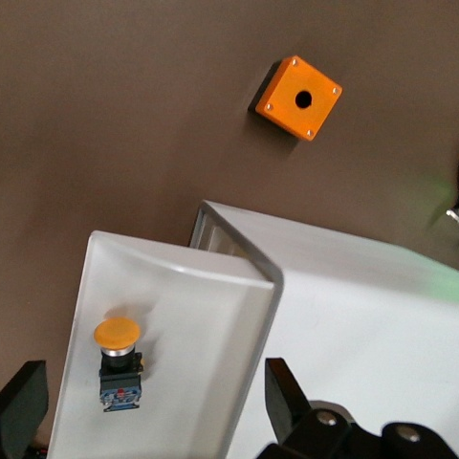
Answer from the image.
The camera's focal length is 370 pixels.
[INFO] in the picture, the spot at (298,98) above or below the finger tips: above
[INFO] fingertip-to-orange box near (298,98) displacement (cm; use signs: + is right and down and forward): 16, -19, 32
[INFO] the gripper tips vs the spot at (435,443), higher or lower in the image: higher
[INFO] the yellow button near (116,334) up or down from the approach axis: down
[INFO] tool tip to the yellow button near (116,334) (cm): 15
